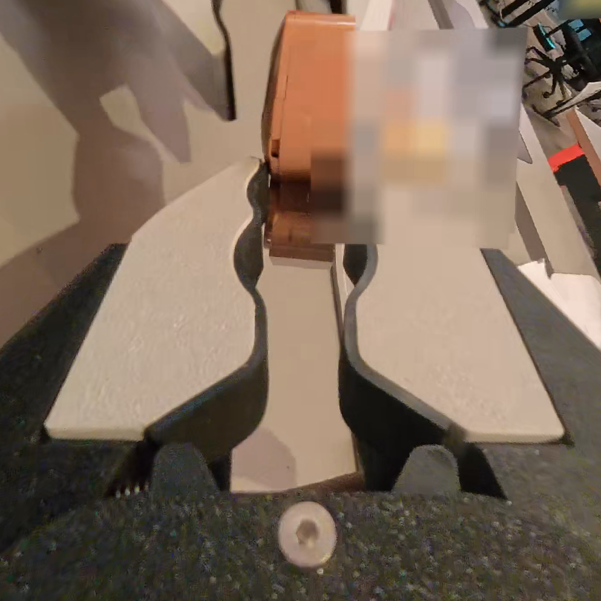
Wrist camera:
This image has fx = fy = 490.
Operator: Estimate the true distance between the spot at pixel <260, 172> and the spot at pixel <343, 489>.
A. 6.3 inches B. 4.3 inches
Robot: A
Operator: What's the camera's distance to the spot at pixel <24, 436>?
A. 2.6 inches B. 4.0 inches
Robot: A
Operator: Less than 1.6 inches between the lens and the spot at pixel <14, 369>?
A. No B. Yes
Robot: A
